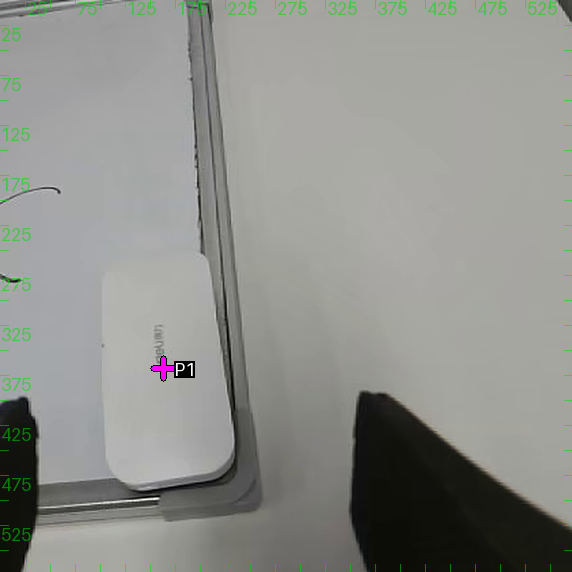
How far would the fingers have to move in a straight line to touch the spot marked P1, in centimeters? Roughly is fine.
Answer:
approx. 22 cm
